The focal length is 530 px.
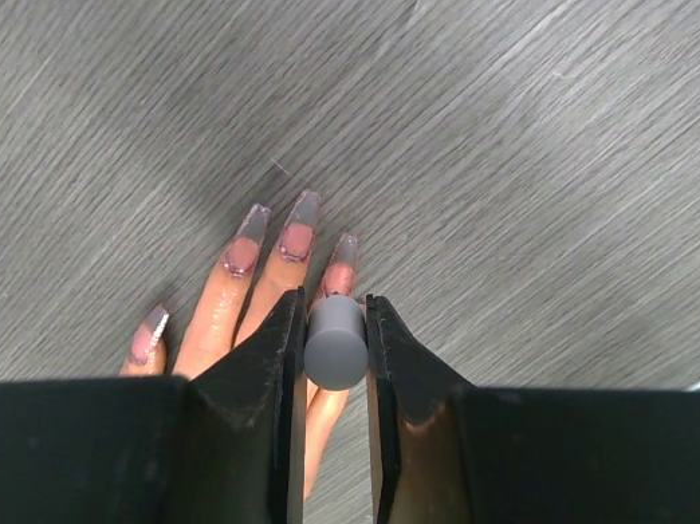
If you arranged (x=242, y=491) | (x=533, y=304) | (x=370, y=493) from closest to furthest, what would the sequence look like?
(x=242, y=491) → (x=533, y=304) → (x=370, y=493)

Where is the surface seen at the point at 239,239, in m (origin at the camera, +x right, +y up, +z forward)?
(-0.037, 0.008, 0.173)

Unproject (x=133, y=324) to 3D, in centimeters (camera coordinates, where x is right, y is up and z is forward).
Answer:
(-8.7, -2.5, 21.1)

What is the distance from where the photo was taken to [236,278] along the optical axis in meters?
0.176

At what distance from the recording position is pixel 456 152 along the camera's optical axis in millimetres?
177

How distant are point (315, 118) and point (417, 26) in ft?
0.143

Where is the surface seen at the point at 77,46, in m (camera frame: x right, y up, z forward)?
(-0.089, 0.070, 0.167)

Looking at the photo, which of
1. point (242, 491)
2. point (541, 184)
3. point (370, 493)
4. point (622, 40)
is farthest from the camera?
point (370, 493)

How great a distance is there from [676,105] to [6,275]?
9.84 inches

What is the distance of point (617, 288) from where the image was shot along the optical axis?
19.6 centimetres

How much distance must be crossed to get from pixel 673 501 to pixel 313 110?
0.160 meters

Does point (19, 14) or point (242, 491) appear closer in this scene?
point (242, 491)

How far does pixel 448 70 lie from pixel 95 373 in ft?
0.615

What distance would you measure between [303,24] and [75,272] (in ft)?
0.418

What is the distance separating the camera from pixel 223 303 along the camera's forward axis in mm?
180

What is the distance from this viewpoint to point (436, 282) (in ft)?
0.650

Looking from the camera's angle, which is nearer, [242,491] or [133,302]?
[242,491]

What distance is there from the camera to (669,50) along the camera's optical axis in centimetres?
16.0

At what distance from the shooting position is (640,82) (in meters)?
0.164

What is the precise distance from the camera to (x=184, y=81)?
0.171 meters

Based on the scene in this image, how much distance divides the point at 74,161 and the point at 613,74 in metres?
0.184

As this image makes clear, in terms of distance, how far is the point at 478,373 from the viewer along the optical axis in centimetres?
21.5
